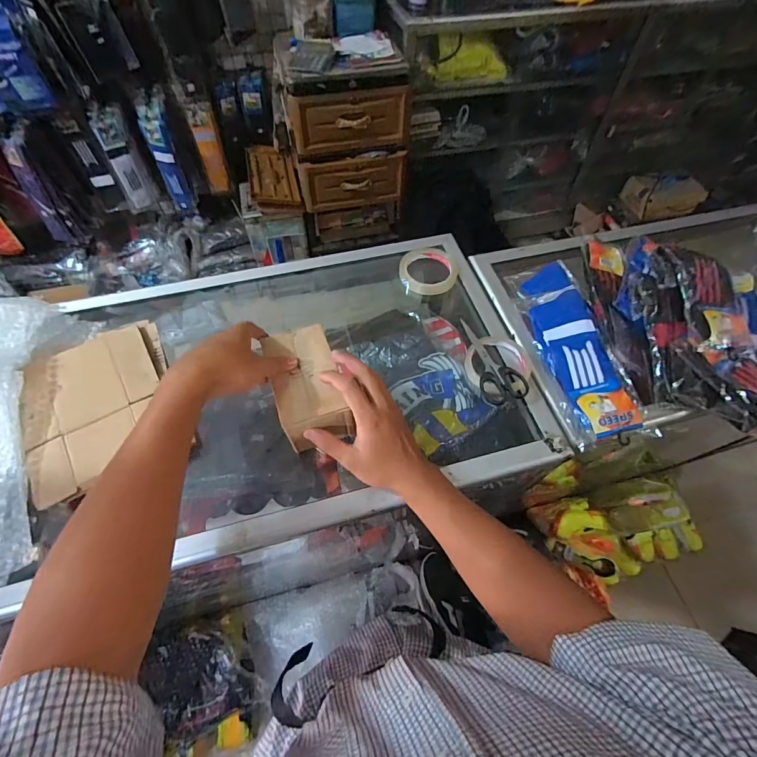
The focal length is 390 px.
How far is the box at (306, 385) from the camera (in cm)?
48.7
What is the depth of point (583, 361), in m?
0.582
